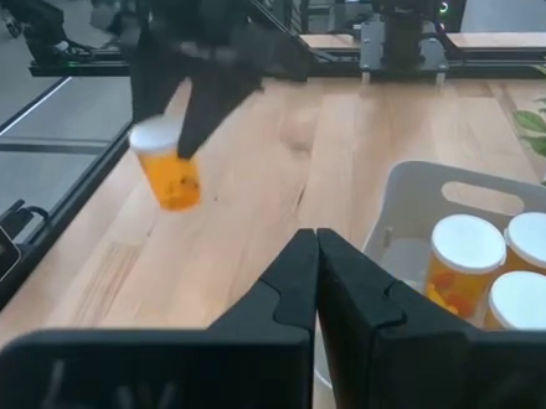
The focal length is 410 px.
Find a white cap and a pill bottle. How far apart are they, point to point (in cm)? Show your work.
White cap: pixel (534, 304), depth ≈ 22.8 cm
Pill bottle: pixel (170, 171), depth ≈ 32.1 cm
Gap in the image plane ≈ 24.4 cm
Depth gap = 32.1 − 22.8 = 9.3 cm
Total distance = √(gap in the image plane² + depth gap²) = √(24.4² + 9.3²) = 26.1 cm
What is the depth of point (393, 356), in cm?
5.3
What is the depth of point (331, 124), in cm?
54.6
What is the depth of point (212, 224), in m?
0.40
